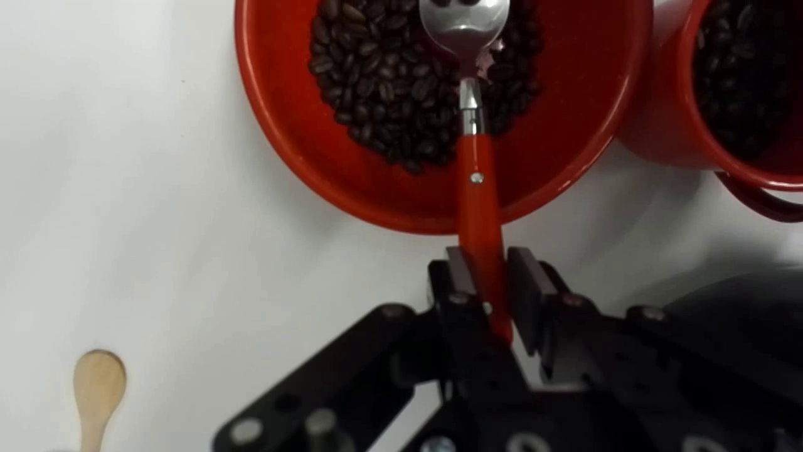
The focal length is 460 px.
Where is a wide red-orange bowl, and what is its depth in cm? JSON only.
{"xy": [590, 61], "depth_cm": 19.6}
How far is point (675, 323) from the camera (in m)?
0.116
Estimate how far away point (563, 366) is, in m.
0.118
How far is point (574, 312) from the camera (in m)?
0.123
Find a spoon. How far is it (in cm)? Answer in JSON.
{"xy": [98, 378], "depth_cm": 26.6}
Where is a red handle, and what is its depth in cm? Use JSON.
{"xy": [478, 198], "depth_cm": 17.2}
